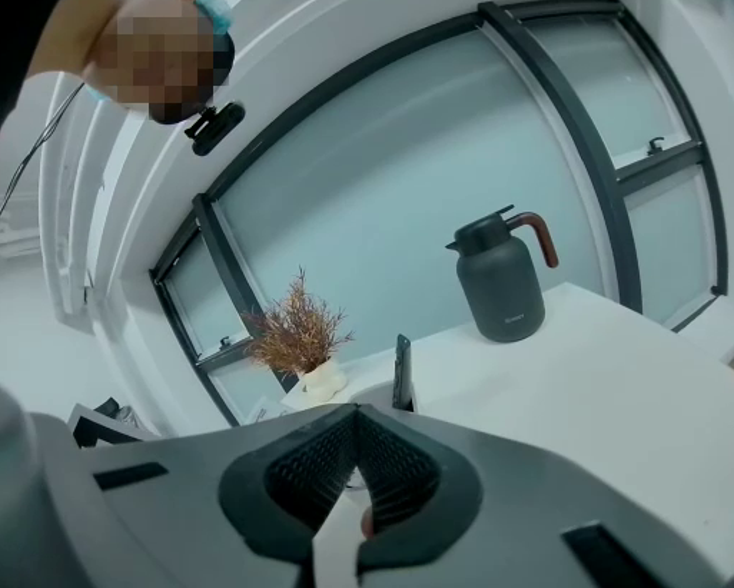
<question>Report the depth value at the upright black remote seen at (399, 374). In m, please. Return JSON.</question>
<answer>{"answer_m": 0.206}</answer>
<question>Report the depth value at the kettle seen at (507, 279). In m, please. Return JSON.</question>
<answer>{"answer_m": 0.316}</answer>
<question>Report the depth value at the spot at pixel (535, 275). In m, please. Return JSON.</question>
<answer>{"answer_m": 0.322}</answer>
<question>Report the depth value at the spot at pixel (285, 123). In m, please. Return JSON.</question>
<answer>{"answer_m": 0.793}</answer>
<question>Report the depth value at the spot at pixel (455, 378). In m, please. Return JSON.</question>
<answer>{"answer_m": 0.336}</answer>
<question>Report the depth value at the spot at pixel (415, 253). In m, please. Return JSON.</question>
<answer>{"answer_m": 0.832}</answer>
